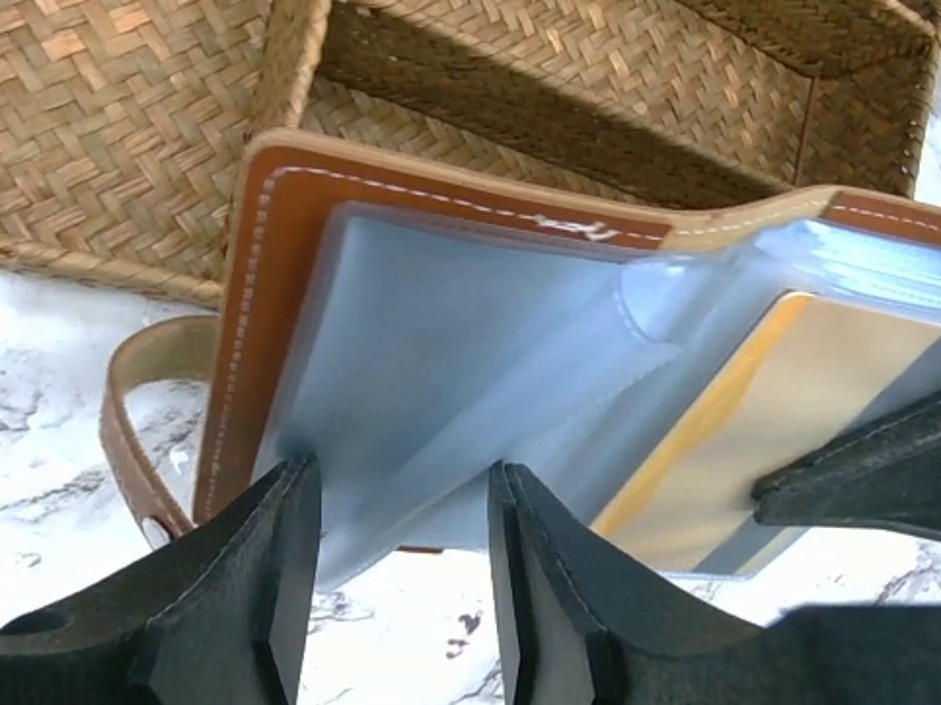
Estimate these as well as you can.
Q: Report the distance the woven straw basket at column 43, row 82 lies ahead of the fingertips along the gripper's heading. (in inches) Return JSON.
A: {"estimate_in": 4.9}
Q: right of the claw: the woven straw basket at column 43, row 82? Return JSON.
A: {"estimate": false}
